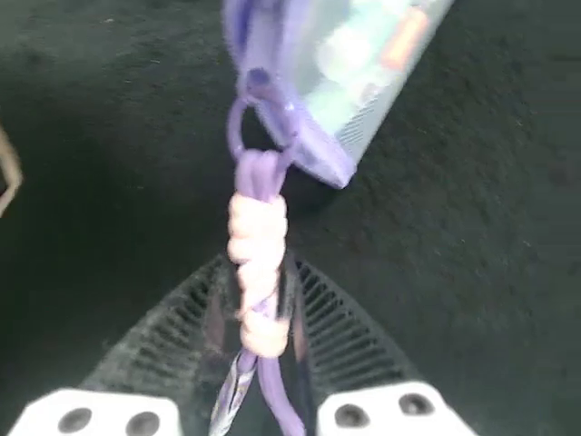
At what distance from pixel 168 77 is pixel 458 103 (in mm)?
150

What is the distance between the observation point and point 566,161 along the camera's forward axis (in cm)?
22.9

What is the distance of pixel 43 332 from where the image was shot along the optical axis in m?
0.186

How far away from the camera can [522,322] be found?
224mm

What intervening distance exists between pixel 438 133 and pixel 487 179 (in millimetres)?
37

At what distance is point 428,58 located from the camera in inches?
8.62

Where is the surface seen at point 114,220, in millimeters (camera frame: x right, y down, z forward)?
(-79, 3, 191)

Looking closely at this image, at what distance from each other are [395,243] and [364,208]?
0.081ft

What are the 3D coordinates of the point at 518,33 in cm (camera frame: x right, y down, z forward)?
(12.8, -9.9, 22.6)

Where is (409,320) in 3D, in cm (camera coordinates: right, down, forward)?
(6.5, 5.5, 21.4)

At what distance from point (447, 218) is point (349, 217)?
54 millimetres

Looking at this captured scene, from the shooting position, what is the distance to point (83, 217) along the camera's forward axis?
0.189 meters

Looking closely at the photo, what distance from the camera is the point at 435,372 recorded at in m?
0.215

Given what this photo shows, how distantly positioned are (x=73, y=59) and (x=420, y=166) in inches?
6.97

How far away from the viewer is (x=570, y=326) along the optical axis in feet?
0.748

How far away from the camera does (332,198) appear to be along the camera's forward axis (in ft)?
0.688

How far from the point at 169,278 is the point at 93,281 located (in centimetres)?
3.4

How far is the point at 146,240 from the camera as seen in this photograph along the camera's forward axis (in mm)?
192
